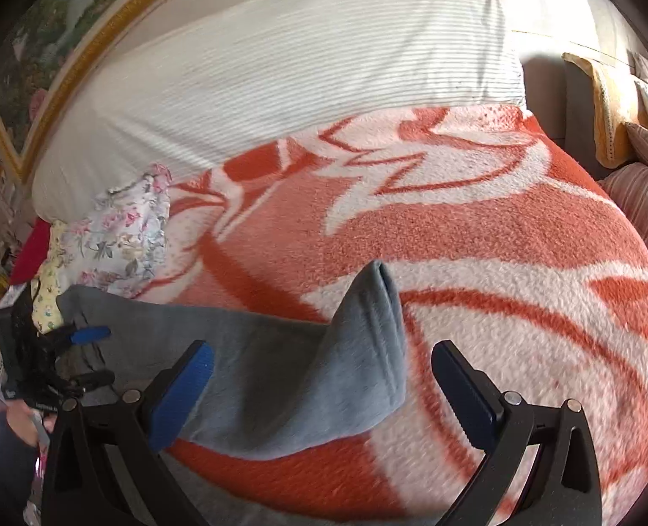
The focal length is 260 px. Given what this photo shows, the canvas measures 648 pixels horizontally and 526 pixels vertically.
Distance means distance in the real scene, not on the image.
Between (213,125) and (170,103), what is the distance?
0.110 metres

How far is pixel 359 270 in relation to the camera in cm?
26.1

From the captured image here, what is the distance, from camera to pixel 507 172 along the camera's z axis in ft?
0.908

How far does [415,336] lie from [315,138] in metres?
0.383

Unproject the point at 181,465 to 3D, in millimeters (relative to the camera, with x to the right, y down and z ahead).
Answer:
(-148, 210, 176)

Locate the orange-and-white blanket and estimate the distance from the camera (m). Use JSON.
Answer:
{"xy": [473, 241], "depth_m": 0.234}

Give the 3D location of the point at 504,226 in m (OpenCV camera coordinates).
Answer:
(0.195, -0.040, 0.228)

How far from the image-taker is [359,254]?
0.895 feet

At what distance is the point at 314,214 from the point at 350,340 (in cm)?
21.6

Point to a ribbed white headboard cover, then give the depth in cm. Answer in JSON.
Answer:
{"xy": [282, 72], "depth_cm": 36.4}

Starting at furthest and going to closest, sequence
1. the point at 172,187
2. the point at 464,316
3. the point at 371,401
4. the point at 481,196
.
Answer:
1. the point at 172,187
2. the point at 481,196
3. the point at 464,316
4. the point at 371,401

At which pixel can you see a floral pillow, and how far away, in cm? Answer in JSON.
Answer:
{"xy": [126, 237], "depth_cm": 42.6}

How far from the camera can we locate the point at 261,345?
9.56 inches

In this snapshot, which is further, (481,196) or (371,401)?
(481,196)

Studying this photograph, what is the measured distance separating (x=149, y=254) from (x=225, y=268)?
251mm

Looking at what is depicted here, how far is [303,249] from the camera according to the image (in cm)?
30.7

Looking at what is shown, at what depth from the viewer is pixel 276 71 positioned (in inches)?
14.28

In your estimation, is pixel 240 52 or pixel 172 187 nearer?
pixel 240 52

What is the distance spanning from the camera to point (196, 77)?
347 millimetres

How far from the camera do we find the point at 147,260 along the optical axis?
444mm
